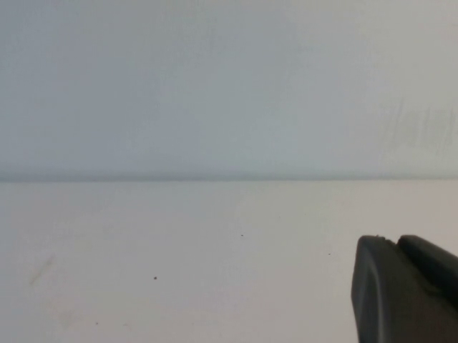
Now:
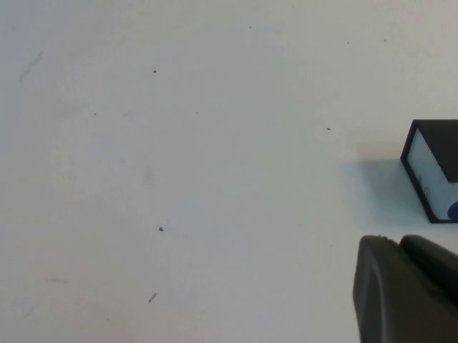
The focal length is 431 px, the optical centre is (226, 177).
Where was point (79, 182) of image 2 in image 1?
out of view
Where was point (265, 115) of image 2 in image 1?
[255, 327]
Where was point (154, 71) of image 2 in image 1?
[154, 277]
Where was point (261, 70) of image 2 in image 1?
[251, 280]
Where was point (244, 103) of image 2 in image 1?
[235, 313]
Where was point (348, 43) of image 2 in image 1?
[328, 257]
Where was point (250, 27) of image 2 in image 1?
[241, 237]
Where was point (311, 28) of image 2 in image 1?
[296, 241]
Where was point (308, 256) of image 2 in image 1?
out of view
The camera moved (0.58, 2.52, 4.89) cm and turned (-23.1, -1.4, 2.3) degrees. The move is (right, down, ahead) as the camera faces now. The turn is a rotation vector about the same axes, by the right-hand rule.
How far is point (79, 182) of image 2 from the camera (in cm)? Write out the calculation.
In image 1: out of view, so can't triangulate
Depth by eye ≈ 33.7 cm
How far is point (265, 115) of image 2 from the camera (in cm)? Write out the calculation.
In image 1: (255, 327)
Lens distortion: small
Without the rotation = (255, 327) rotated by (23.1, 1.4, -2.3) degrees = (266, 146)
Parallax in y = 146 - 115 = 31 px
Pixels from centre = 146 - 177 = -31 px
Depth = (focal length · move down - pixels from centre · move ahead) / parallax = (431 · 2.52 - (-31) · 4.89) / 31 = (1086.12 - (-151.59)) / 31 = 1237.71 / 31 = 39.9 cm
